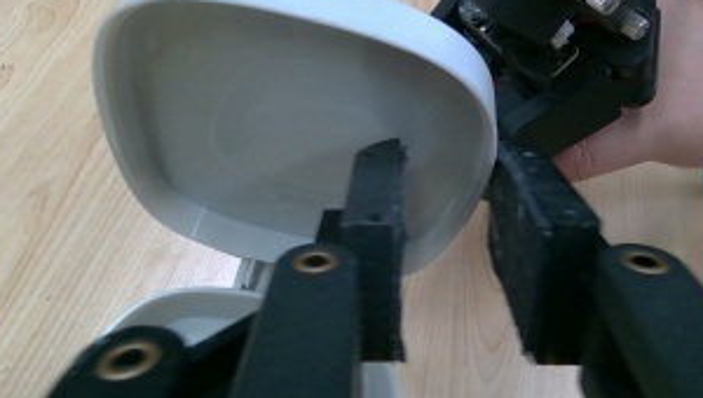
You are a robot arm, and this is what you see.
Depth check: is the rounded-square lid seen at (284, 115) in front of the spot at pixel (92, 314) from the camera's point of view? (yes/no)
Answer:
Yes.
